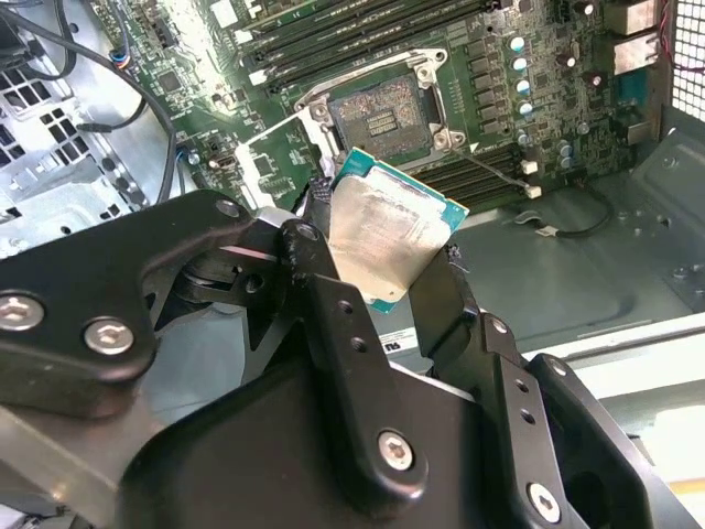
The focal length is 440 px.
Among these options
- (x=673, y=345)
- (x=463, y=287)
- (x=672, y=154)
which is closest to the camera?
(x=463, y=287)

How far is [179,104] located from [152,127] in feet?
0.12

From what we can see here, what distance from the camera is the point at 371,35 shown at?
263 mm

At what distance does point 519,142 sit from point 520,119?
1.5 cm

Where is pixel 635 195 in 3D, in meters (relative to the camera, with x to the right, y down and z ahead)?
(0.175, -0.041, 0.266)

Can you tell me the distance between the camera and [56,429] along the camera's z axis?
0.181 feet

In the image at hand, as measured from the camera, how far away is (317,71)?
27.5cm

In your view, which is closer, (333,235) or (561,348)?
(333,235)

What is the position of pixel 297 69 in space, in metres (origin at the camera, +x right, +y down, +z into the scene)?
(-0.033, -0.121, 0.275)

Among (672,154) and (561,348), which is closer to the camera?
(561,348)

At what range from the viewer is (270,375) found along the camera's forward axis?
0.242 feet

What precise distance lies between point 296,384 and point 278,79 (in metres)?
0.25

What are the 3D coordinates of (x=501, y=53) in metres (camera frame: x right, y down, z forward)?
(0.093, -0.129, 0.268)

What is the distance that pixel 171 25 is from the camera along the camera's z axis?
263 mm

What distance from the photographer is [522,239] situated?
0.30 meters

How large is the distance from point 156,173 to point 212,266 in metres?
0.27

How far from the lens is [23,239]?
257 mm

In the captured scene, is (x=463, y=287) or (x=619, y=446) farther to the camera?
(x=463, y=287)

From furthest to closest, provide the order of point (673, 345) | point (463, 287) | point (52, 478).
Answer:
1. point (673, 345)
2. point (463, 287)
3. point (52, 478)

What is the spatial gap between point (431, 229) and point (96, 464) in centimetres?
11.4

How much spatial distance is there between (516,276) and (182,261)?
9.22 inches

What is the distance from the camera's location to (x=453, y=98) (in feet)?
0.93

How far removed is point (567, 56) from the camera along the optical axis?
0.26 meters
